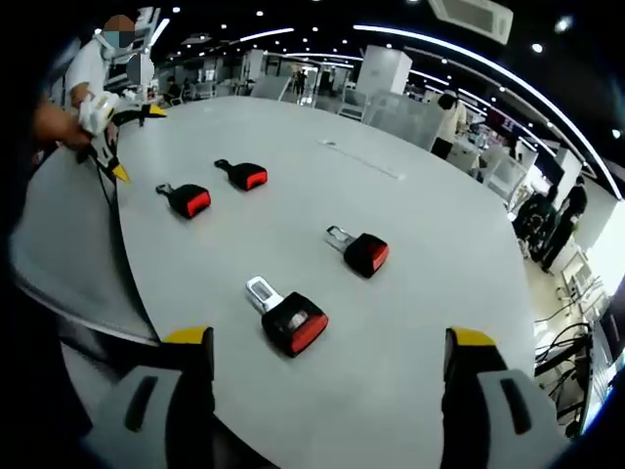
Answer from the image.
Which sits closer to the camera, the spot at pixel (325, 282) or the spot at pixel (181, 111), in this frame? the spot at pixel (325, 282)
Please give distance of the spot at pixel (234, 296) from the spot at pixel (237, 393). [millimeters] 102 mm
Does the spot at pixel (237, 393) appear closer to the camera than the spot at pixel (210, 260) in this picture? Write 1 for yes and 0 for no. 1
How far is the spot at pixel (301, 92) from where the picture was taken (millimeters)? 4929 mm
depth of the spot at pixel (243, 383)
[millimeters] 139 mm
